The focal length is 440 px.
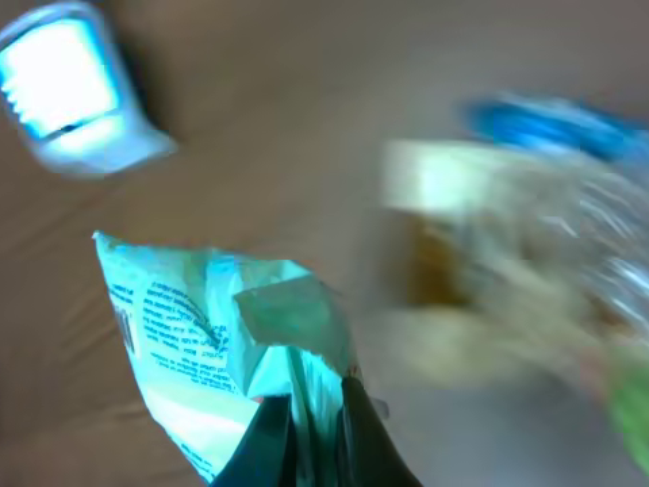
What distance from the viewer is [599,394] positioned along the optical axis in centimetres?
29.1

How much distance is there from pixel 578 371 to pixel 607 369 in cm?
1.7

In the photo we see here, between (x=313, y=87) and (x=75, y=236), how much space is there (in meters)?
0.299

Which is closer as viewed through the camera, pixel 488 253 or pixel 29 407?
pixel 488 253

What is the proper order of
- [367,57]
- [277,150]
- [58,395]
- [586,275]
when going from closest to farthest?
[586,275] < [367,57] < [277,150] < [58,395]

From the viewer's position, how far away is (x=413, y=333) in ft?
1.098

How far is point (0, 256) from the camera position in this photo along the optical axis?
1.644 feet

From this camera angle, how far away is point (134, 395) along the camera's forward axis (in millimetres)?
427

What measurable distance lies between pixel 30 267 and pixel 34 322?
0.204 feet

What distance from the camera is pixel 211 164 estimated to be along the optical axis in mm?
400

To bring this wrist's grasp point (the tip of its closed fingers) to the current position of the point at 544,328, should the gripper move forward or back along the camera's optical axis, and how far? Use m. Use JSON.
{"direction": "forward", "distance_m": 0.209}

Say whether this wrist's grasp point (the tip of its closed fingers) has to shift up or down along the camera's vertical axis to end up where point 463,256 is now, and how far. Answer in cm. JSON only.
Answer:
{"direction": "up", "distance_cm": 2.5}

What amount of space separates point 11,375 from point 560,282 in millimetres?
567

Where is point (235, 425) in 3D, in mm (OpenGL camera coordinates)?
(-22, -44, -106)

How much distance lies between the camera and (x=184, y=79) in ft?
1.354

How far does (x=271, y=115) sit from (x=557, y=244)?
9.72 inches

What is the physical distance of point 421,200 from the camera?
33.4 cm

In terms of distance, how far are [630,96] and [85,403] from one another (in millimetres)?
546

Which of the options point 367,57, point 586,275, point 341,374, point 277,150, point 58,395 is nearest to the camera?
point 341,374

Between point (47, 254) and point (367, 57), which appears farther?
point (47, 254)

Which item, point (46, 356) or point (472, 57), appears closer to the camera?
point (472, 57)

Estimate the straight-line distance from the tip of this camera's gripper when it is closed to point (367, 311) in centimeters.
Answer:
25.6

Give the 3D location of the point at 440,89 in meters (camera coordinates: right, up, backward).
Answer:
(0.087, 0.116, -0.330)

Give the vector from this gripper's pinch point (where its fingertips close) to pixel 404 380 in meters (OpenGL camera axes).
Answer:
(0.063, -0.070, -0.241)

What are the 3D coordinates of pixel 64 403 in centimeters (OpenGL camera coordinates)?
(-27.9, -17.2, -46.1)

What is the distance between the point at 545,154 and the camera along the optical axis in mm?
293

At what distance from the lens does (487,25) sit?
1.048 feet
